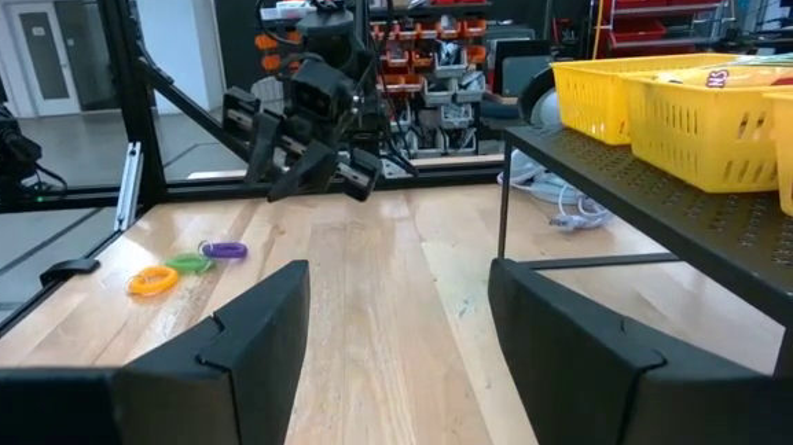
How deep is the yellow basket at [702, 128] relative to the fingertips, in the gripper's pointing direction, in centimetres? Around 13.2 centimetres to go.
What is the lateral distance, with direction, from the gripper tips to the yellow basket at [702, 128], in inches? Roughly 6.7 inches right for the yellow basket at [702, 128].
